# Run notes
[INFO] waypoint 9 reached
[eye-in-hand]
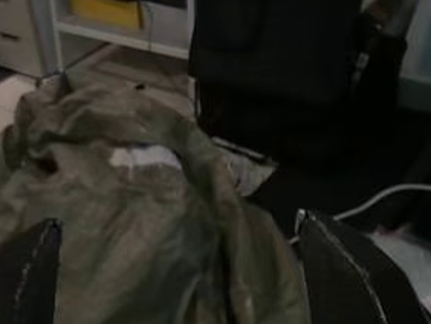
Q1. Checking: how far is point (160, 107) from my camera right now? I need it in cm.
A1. 86.2

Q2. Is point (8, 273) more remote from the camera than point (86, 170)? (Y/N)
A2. N.

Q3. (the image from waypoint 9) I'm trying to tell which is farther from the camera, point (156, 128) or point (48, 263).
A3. point (156, 128)

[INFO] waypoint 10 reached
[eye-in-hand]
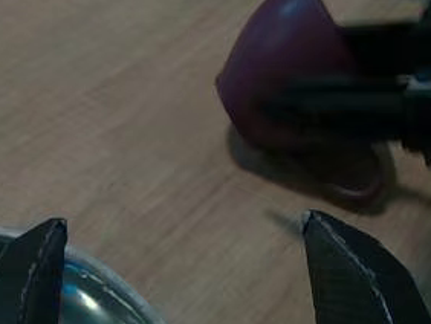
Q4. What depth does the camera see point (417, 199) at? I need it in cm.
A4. 34.1

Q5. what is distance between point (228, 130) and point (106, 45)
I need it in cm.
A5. 12.6

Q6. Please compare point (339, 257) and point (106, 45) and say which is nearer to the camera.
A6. point (339, 257)

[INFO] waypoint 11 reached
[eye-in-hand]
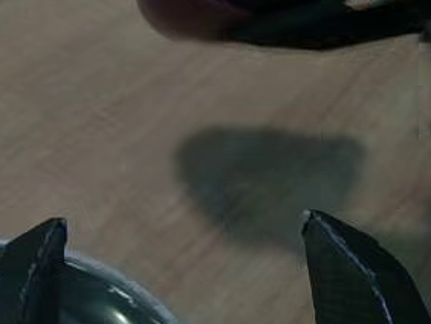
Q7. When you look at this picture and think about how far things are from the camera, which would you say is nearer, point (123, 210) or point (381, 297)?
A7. point (381, 297)

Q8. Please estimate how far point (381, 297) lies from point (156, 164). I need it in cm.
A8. 28.4

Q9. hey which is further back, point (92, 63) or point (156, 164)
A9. point (92, 63)

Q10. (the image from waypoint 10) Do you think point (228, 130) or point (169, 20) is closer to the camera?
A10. point (228, 130)

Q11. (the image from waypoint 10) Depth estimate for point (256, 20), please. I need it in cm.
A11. 32.0

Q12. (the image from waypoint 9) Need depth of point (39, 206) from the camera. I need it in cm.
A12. 80.9

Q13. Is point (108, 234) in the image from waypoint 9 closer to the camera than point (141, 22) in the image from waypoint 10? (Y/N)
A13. N.

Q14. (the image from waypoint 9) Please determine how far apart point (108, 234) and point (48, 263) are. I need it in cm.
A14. 67.8

